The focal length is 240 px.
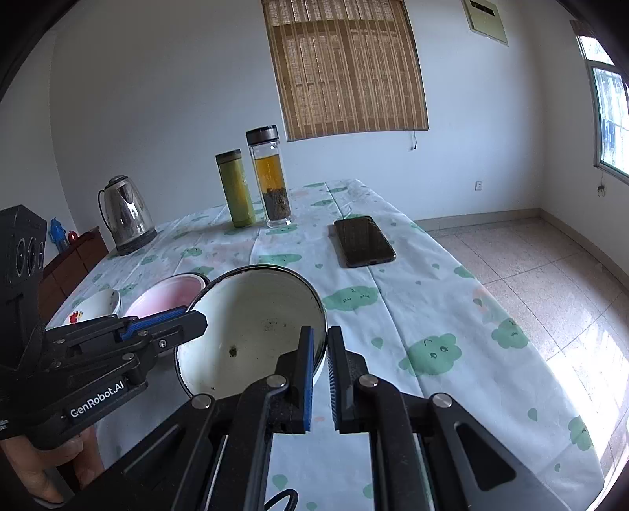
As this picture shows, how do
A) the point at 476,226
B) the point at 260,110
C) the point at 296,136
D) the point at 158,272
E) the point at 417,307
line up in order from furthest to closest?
the point at 476,226 → the point at 296,136 → the point at 260,110 → the point at 158,272 → the point at 417,307

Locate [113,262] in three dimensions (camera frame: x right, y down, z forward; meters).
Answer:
(-0.640, -0.025, 0.561)

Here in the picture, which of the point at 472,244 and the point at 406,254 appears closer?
the point at 406,254

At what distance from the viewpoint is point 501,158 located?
1.712m

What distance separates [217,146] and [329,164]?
35.20 inches

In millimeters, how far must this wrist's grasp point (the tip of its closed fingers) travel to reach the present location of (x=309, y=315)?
23

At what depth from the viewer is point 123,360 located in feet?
0.257

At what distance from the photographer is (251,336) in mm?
164

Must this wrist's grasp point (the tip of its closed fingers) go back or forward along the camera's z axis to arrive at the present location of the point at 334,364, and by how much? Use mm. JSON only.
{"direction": "back", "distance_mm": 39}

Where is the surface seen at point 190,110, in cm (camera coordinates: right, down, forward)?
(-98.4, -124.5, 137.5)

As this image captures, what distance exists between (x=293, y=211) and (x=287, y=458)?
0.535m

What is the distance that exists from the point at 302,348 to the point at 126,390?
0.082m

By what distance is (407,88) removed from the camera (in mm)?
1432

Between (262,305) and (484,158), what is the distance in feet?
8.281

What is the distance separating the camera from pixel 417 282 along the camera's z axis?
0.290 m

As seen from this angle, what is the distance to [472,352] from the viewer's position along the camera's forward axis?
0.621ft

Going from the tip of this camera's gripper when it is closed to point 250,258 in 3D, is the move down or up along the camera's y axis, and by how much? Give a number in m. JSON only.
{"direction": "up", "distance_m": 0.058}

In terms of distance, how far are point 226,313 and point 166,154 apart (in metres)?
2.047

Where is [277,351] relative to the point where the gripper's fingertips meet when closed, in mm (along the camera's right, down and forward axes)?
(-28, 18, 26)

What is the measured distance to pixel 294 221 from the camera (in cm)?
52.6

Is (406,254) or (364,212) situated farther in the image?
(364,212)

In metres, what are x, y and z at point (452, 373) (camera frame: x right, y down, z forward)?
(0.122, 0.092, 0.178)

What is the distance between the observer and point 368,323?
250 mm

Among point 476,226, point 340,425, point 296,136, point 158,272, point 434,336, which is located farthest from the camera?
point 476,226

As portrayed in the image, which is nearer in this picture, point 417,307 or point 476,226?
point 417,307

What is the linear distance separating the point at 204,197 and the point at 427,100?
204.0cm

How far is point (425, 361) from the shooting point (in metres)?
0.196
